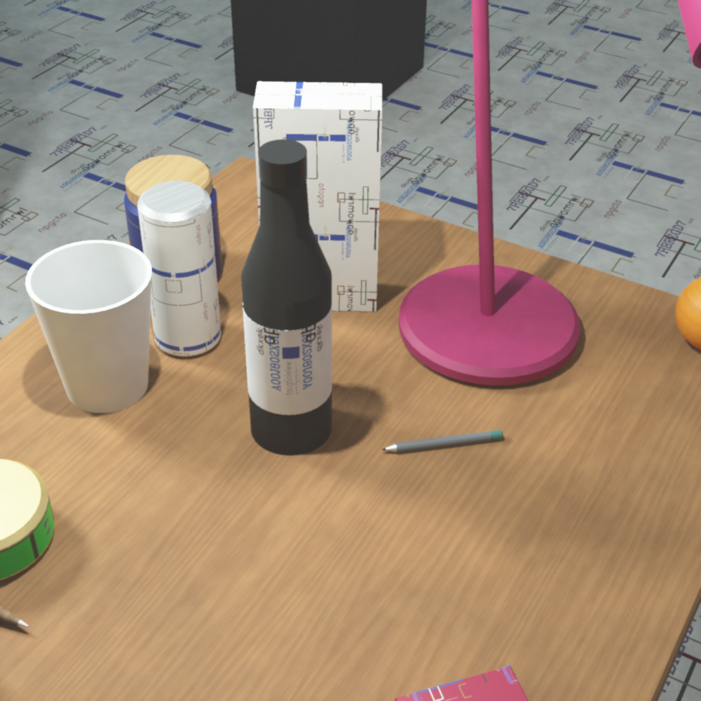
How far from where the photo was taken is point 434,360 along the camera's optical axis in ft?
2.911

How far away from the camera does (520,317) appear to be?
3.030 ft

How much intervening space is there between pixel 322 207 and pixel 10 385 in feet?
0.905

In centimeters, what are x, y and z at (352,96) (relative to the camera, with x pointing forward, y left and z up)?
(85.1, -0.2, 18.8)

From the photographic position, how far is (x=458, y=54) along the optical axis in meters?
2.952

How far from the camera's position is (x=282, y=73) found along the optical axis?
267.5cm

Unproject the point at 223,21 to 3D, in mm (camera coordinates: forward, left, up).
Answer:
(3093, 342, 885)

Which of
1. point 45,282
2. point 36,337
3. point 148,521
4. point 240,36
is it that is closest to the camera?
point 148,521

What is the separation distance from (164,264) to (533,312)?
29.8 centimetres

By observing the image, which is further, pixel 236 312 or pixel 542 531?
pixel 236 312

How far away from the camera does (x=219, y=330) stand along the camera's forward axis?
0.917 m

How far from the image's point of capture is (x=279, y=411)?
799mm

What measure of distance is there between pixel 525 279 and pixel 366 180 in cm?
17.5

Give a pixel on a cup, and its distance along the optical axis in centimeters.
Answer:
[99,337], 80.1 centimeters

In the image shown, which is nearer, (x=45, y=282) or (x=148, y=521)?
(x=148, y=521)

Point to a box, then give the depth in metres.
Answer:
[334, 173], 0.872 metres

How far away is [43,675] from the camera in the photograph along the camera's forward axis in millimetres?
683

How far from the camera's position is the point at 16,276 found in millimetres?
2193

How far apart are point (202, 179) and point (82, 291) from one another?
0.456ft
